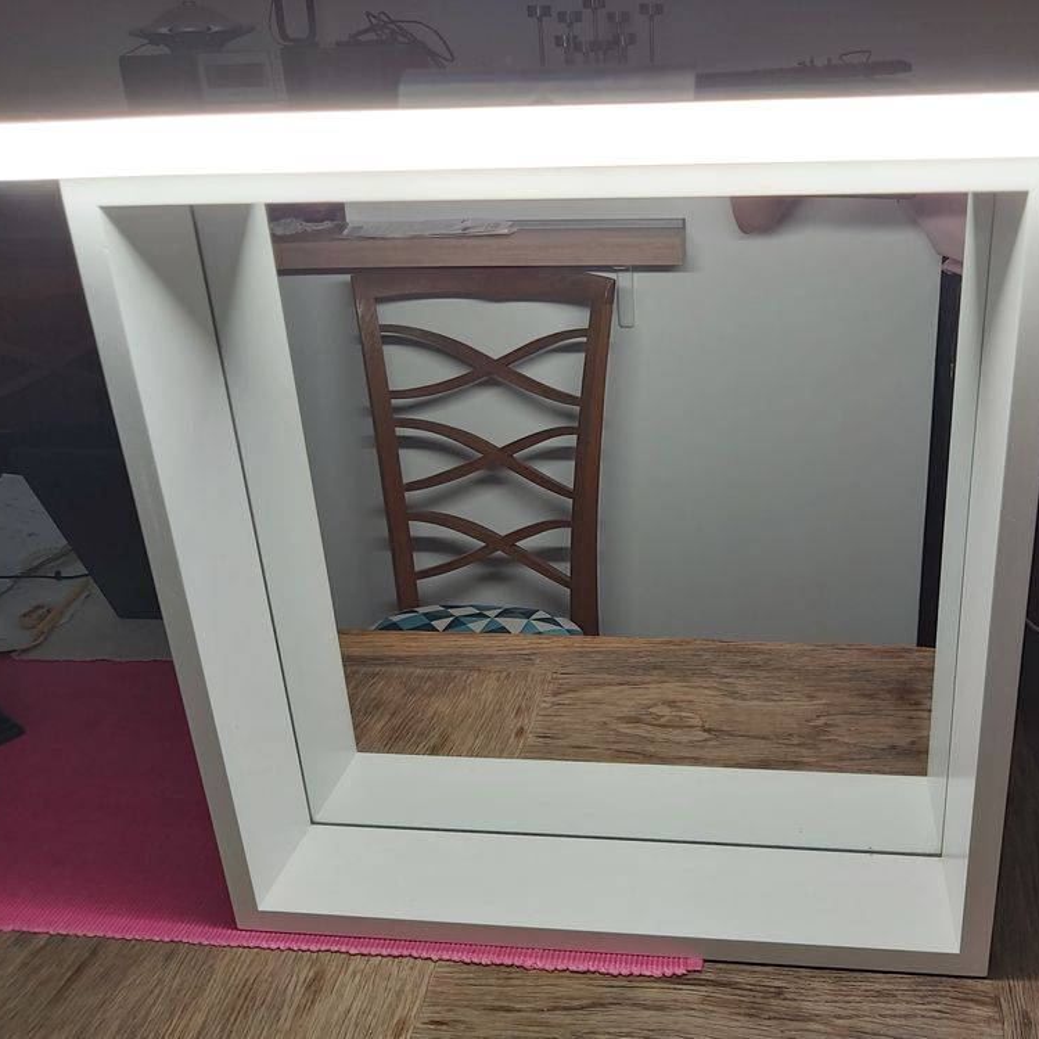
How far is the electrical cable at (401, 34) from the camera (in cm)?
208.4
